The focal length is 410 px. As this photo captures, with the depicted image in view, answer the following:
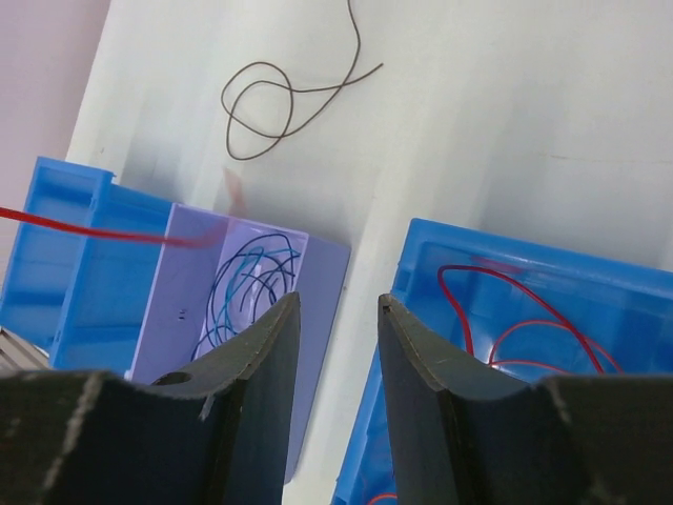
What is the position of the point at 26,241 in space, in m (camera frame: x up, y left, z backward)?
(0.016, 0.373, -0.482)

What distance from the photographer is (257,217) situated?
44.3 centimetres

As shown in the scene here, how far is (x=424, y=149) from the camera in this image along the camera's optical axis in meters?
0.356

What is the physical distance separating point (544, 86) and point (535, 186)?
0.079 m

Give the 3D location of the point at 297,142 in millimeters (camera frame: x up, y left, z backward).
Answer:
(117, 46, -429)

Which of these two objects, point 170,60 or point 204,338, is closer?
point 204,338

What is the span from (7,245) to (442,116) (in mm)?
721

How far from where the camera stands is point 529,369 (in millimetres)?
290

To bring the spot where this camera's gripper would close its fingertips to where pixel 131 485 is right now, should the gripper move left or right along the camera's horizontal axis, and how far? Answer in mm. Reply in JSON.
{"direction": "left", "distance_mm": 19}

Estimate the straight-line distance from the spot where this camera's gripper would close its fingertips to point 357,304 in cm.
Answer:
22.1

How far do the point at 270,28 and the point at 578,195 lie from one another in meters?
0.379

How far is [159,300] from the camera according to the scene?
1.325ft

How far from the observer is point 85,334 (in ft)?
1.391

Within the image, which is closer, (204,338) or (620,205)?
(620,205)

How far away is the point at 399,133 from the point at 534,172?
0.122 meters

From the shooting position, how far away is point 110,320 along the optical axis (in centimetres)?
44.9

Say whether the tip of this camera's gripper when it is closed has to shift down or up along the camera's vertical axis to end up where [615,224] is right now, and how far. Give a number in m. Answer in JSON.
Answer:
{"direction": "up", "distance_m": 0.038}

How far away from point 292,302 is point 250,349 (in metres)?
0.041

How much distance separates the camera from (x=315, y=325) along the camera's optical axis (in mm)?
352

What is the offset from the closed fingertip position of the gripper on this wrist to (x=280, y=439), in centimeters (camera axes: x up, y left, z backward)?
(-3.0, 1.4, 4.5)

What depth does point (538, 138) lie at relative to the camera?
310 mm

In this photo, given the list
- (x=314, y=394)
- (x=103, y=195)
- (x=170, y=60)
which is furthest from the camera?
(x=170, y=60)

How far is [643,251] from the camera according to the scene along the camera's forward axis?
268 mm

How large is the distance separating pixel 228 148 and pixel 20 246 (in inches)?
10.69

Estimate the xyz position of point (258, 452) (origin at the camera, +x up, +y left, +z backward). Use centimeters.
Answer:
(-3.8, 1.6, -7.9)

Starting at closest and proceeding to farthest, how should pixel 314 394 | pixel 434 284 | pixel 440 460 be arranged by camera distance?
pixel 440 460 → pixel 434 284 → pixel 314 394

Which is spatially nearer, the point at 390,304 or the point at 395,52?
the point at 390,304
